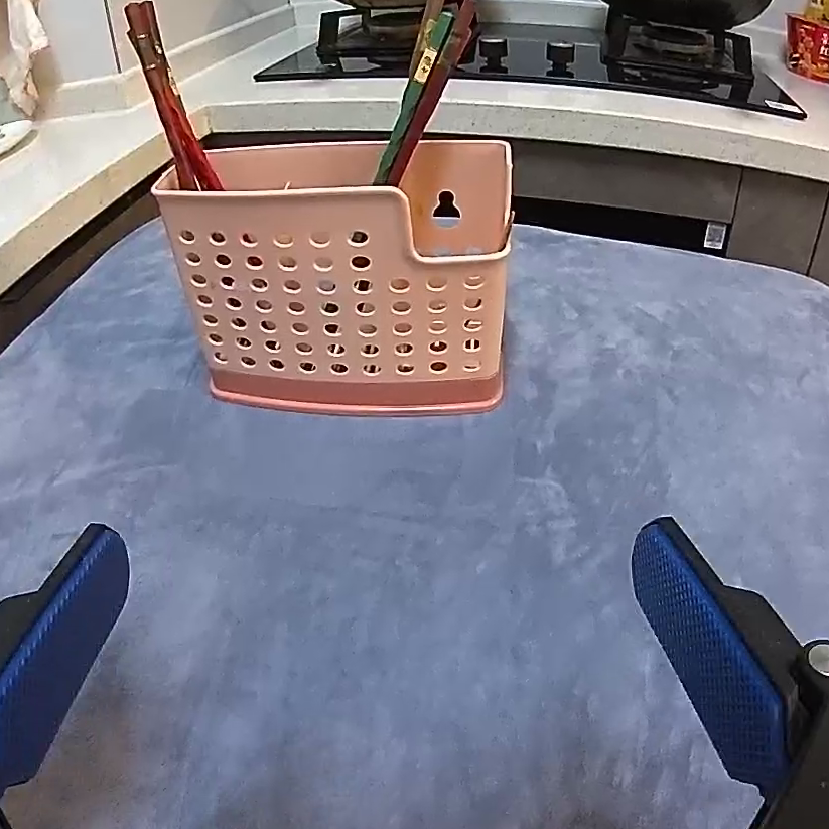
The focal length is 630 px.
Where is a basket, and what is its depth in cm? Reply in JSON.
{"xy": [328, 295], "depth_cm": 32.7}
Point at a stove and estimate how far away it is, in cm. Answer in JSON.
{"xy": [631, 54], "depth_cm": 80.3}
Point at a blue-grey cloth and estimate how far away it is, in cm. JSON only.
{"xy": [379, 727], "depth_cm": 23.0}
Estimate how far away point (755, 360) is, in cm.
38.4
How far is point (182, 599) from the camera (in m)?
0.281
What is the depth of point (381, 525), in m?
0.314
